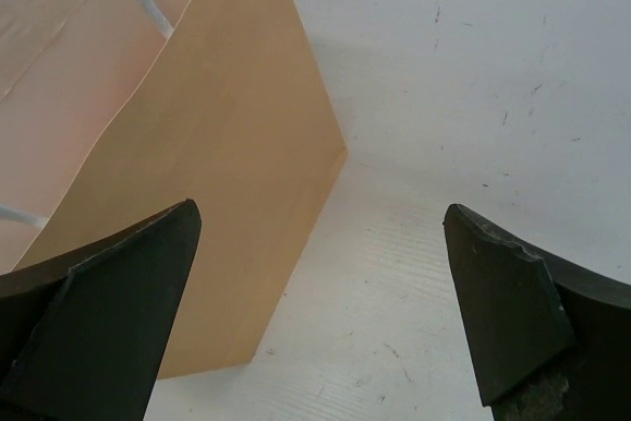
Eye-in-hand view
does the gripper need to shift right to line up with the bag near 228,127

No.

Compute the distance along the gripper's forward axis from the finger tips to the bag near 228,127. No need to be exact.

6 centimetres in the pointing direction.

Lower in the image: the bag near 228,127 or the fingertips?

The fingertips are lower in the image.

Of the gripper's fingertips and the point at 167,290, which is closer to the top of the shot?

The gripper's fingertips are nearer the top of the shot than the point at 167,290.

